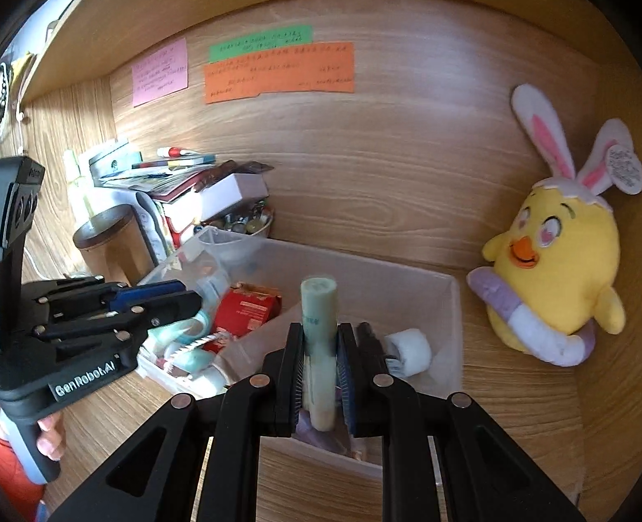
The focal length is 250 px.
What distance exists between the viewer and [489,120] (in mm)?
205

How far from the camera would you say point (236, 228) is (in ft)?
0.96

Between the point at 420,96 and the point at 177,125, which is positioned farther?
the point at 177,125

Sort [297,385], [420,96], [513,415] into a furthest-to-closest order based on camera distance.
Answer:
[420,96]
[513,415]
[297,385]

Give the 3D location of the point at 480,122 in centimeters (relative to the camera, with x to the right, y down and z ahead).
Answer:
(17.6, -15.3, 21.0)

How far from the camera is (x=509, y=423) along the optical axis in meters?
0.14

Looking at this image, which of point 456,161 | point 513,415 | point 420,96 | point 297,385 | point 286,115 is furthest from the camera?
point 286,115

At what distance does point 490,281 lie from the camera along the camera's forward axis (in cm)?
19.2

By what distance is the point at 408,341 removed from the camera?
186 mm

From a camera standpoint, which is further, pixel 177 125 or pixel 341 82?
pixel 177 125

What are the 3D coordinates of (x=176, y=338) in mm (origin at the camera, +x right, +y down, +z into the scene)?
(-136, 71, 205)

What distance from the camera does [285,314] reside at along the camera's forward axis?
0.24m

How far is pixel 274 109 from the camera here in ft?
0.90

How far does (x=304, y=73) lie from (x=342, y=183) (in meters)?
0.15

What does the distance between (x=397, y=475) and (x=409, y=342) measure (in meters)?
0.15

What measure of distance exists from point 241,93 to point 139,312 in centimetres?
29.3

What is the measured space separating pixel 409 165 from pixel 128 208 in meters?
0.34

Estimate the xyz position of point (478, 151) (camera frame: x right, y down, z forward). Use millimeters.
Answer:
(178, -125, 230)

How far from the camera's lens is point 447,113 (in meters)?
0.22

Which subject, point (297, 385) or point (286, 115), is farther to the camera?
point (286, 115)

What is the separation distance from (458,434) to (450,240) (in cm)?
29.6

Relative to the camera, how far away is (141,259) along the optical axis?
259 mm

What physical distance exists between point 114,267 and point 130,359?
7.27 inches
